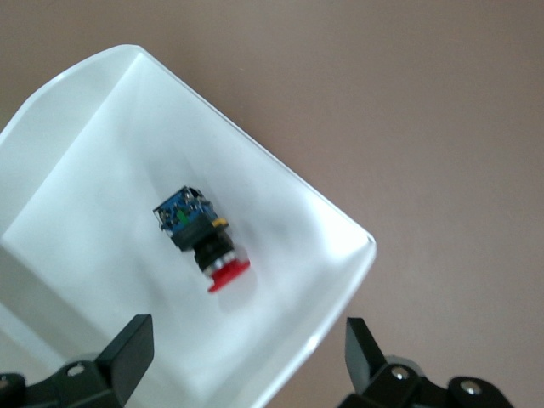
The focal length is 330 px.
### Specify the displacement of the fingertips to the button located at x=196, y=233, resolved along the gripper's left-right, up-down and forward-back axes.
Left: 1.8 inches, up: 1.2 inches, forward: 3.4 inches.

